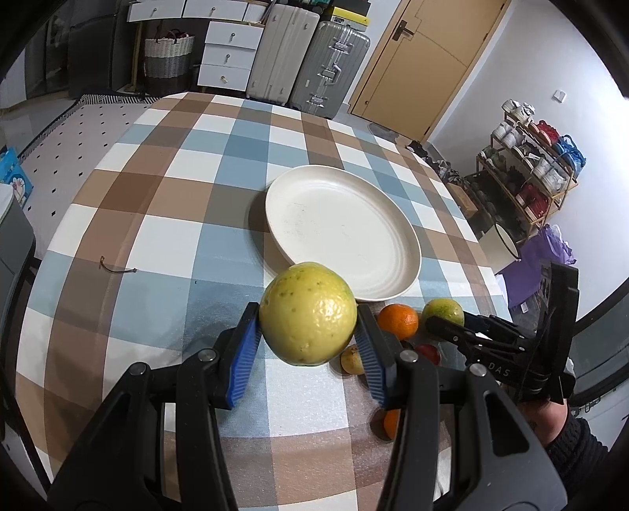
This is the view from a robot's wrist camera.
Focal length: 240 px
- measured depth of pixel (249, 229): 10 in
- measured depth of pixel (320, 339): 4 in
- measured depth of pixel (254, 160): 13 in
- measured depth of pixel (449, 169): 72 in
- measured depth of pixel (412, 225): 14 in
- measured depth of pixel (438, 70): 70 in
